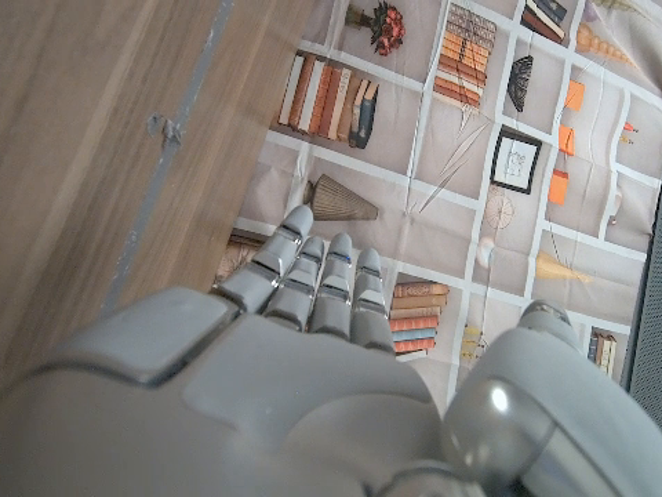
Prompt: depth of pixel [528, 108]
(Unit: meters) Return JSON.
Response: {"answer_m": 0.607}

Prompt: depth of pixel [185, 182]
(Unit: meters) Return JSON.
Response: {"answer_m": 0.328}

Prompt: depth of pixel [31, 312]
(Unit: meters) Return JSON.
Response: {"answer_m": 0.198}

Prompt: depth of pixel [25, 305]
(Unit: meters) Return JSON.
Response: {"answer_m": 0.193}

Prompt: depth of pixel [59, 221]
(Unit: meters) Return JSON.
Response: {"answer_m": 0.198}

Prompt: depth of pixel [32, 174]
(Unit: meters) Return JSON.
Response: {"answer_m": 0.172}

